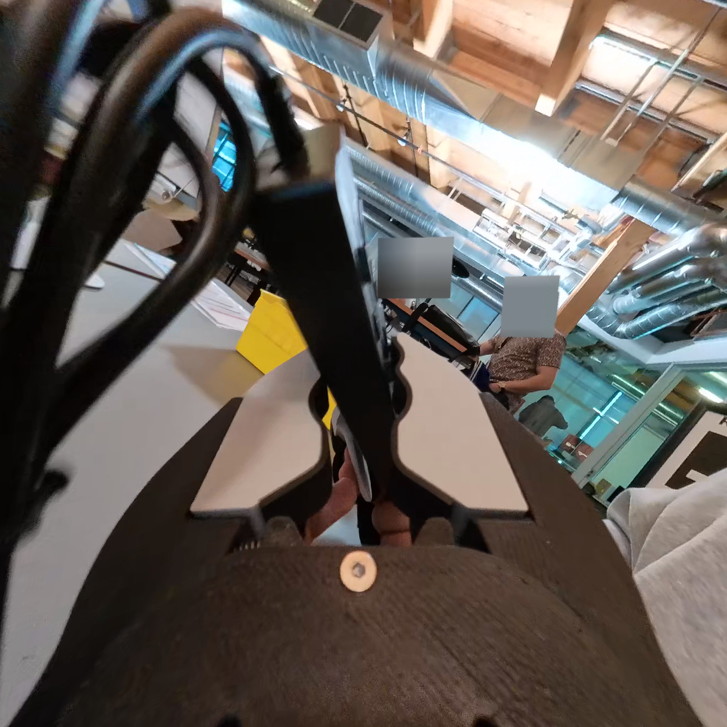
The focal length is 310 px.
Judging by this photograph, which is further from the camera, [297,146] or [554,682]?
[297,146]

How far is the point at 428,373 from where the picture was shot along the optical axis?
10.5 cm

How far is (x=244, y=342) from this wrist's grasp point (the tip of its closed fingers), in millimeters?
379

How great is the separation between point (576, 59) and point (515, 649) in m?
3.35

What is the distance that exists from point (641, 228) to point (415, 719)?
3607 mm

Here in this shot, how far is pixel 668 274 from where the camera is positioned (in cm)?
233.0

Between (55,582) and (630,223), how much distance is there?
12.112ft

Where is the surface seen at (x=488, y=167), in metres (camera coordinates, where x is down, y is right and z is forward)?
(-2.570, 1.638, 3.993)

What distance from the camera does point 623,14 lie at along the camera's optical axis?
2.00 m

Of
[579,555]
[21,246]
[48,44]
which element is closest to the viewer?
[48,44]

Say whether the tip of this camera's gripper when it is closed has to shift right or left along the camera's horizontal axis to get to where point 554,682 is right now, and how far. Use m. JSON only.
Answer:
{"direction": "right", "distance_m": 0.026}

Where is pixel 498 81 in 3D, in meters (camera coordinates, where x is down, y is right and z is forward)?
(-2.678, 1.280, 2.893)

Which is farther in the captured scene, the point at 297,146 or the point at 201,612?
the point at 297,146

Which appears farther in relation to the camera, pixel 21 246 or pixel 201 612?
pixel 21 246

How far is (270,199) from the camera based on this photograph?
0.07 meters

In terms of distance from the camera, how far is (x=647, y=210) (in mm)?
2175

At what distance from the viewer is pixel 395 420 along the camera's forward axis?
5.01 inches

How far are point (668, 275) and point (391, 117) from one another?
13.400 feet

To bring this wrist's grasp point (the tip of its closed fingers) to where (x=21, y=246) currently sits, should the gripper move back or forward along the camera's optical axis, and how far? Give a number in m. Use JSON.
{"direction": "forward", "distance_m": 0.193}

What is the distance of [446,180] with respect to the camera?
488.6 cm

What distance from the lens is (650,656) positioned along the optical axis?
0.146 feet

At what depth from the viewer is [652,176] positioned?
2566 millimetres

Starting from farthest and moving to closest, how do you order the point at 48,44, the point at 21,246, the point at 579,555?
the point at 21,246 → the point at 579,555 → the point at 48,44

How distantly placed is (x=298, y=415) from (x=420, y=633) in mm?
56

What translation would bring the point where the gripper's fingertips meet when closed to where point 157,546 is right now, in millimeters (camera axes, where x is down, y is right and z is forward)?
(43, -37, -88)

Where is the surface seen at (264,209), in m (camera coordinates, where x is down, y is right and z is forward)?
(-0.034, -0.022, 0.067)
